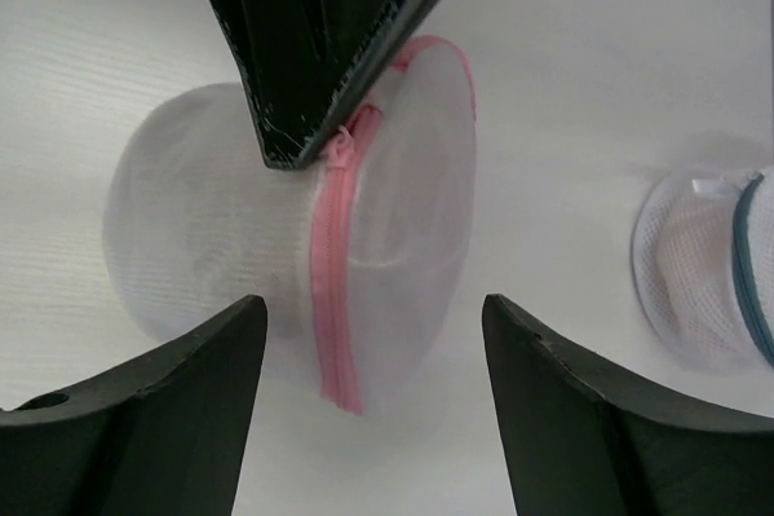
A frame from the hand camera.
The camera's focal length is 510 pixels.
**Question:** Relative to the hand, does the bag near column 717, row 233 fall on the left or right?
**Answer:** right

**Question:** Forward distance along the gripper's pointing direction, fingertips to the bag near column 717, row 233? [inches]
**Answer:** 5.5 inches

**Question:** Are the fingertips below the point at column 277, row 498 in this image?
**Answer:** no

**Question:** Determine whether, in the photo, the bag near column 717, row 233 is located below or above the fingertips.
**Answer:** above

